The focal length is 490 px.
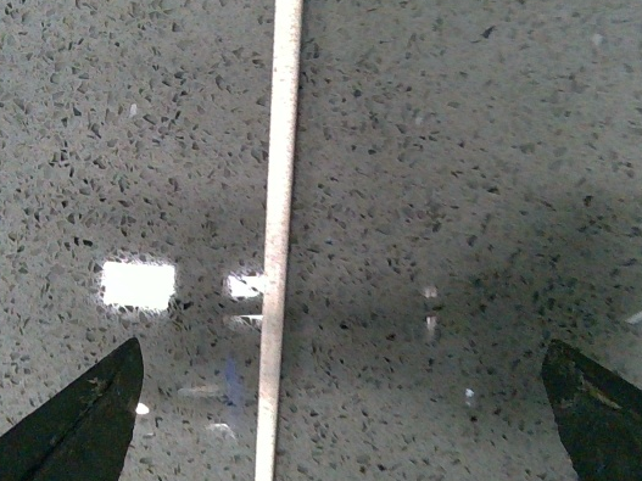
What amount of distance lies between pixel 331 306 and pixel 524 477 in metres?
0.077

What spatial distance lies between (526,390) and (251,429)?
8.0 centimetres

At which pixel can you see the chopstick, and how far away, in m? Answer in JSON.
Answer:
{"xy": [279, 225], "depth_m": 0.131}

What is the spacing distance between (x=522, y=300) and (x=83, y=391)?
0.370ft

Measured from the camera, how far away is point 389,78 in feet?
0.423

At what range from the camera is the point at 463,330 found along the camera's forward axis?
5.46 inches

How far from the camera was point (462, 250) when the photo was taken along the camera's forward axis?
13.6 cm

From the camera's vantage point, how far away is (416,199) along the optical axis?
0.438 feet

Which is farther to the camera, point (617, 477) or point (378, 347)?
point (378, 347)

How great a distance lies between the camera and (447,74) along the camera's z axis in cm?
12.9

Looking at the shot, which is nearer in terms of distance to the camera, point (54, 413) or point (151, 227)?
point (54, 413)

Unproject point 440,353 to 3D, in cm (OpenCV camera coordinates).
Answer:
(3.4, 3.2, 14.0)

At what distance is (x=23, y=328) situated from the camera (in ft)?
0.448

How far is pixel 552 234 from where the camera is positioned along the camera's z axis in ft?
0.443

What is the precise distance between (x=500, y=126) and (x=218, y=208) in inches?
3.10

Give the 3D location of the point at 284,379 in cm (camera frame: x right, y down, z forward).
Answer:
(-1.1, 4.0, 14.0)

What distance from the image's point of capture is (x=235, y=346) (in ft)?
0.453
